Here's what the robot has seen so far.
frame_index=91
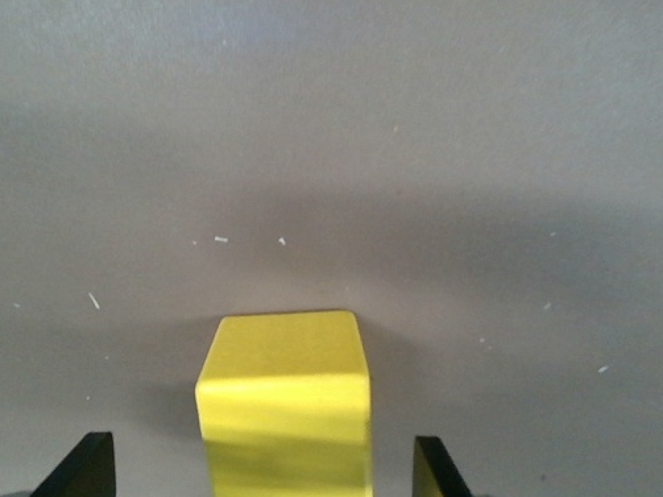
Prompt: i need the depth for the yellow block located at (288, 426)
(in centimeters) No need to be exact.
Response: 14

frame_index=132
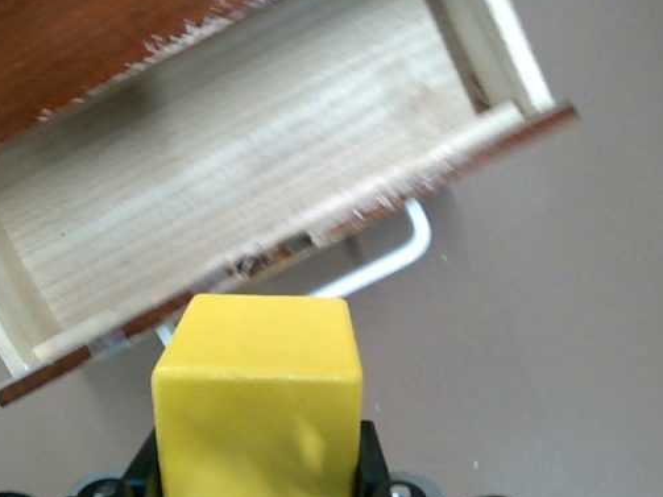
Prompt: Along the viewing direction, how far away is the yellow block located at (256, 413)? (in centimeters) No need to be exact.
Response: 12

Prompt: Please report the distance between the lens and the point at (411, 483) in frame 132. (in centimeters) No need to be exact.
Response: 12

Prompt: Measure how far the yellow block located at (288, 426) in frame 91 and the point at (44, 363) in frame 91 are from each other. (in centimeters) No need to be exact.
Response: 11

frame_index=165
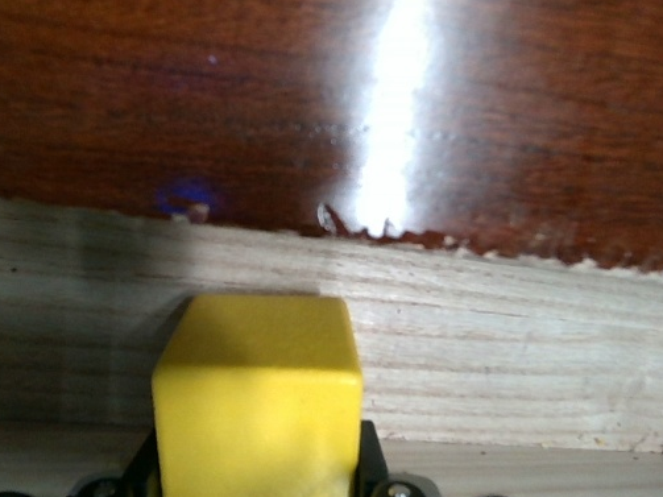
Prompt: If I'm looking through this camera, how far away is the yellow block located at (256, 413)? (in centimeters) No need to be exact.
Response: 12

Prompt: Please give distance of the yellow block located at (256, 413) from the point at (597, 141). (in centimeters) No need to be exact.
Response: 9

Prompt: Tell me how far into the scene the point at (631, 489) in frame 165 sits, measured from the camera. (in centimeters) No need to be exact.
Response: 19

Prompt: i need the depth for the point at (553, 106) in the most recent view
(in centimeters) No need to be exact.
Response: 9

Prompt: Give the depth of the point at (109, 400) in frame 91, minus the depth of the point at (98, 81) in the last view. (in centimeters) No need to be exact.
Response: 12

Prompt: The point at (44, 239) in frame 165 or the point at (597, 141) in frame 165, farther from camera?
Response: point at (44, 239) in frame 165

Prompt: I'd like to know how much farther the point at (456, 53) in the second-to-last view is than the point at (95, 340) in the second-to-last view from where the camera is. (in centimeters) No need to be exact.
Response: 5

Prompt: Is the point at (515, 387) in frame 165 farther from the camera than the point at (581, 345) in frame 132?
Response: no

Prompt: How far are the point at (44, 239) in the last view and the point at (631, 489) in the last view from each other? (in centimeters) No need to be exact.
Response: 23

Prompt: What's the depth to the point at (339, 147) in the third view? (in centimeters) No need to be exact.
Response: 8

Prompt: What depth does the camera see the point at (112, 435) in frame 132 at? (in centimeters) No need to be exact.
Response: 44

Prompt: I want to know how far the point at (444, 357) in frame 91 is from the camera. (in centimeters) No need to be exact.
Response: 19

